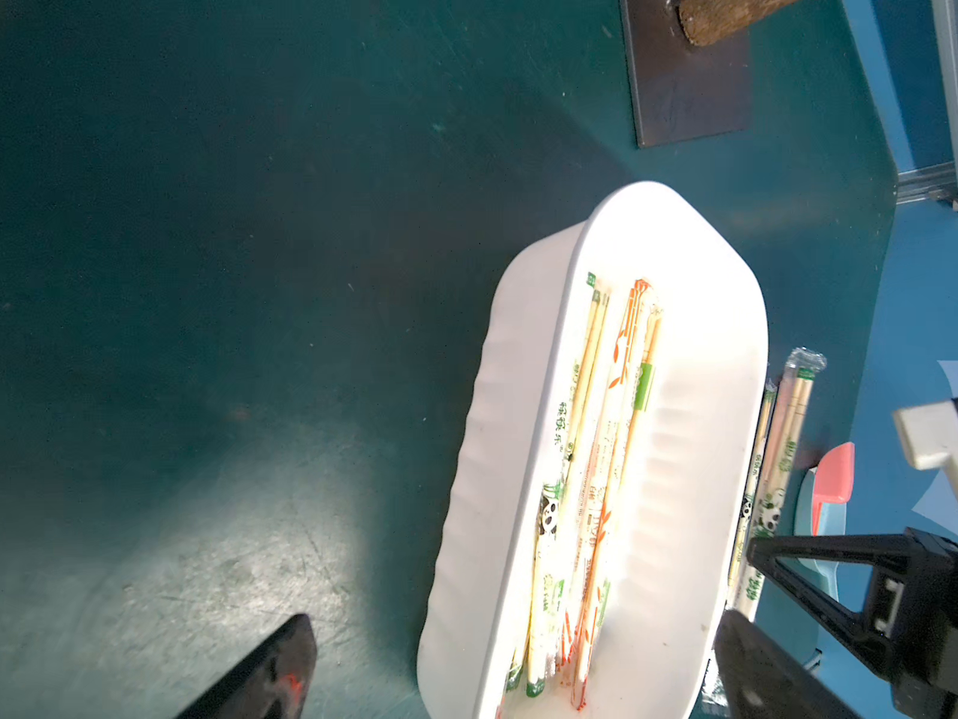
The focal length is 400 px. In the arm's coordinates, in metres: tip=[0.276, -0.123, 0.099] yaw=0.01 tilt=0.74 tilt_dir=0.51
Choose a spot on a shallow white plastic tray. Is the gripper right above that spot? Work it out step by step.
Shallow white plastic tray: at (645, 235)
Spot straight below the gripper: (385, 487)
Offset right in the image ≈ 0.102 m
Offset up in the image ≈ 0.095 m
Image right, in the arm's axes = (cos(yaw), sin(yaw)) = (cos(0.01), sin(0.01)) = (1.000, 0.010)
Image up, in the arm's axes = (-sin(yaw), cos(yaw)) = (-0.010, 1.000)
Move = offset right · image right + offset up · image up = 0.102 · (1.000, 0.010) + 0.095 · (-0.010, 1.000) = (0.101, 0.096) m
Goal = tip + move = (0.276, -0.123) + (0.101, 0.096) = (0.377, -0.027) m
Distance to move = √(0.101² + 0.096²) = 0.139 m
Lined up (within 0.02 m)? 0.139 ≥ 0.02, so no
